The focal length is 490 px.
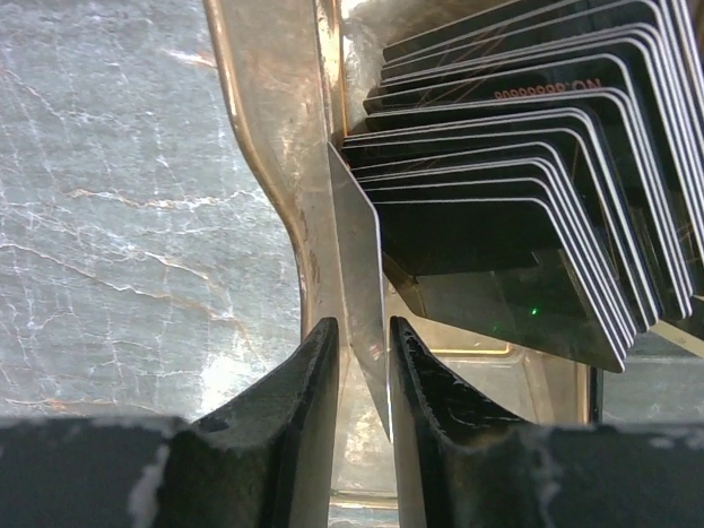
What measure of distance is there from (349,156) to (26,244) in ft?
0.47

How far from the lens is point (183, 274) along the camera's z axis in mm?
197

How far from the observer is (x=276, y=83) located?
0.495ft

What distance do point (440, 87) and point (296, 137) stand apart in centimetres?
5.5

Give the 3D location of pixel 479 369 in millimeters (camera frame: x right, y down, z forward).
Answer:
(54, 45, 206)

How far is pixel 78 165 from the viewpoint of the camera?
6.91 inches

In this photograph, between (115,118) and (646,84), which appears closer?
(646,84)

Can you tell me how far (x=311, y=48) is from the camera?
0.472 ft

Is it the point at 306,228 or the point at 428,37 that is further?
the point at 306,228

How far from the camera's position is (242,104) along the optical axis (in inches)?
6.14

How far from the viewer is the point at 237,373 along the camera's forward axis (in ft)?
0.74

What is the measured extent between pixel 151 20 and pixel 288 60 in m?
0.04

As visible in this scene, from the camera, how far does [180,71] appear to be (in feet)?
0.50

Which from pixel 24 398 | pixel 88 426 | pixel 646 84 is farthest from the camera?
pixel 24 398

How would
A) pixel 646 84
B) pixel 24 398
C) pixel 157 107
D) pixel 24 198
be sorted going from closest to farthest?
1. pixel 646 84
2. pixel 157 107
3. pixel 24 198
4. pixel 24 398

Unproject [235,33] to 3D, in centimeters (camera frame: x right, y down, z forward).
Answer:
(-3.4, -6.8, 14.4)

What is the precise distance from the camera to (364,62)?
144mm

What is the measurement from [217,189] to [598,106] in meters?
0.12

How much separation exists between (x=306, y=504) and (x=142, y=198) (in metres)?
0.14

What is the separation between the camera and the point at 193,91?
15.5 cm

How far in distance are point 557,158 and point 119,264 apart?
17.0 centimetres

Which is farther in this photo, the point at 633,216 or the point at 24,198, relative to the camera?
the point at 24,198

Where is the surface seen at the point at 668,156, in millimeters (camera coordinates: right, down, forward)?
(65, -22, 97)
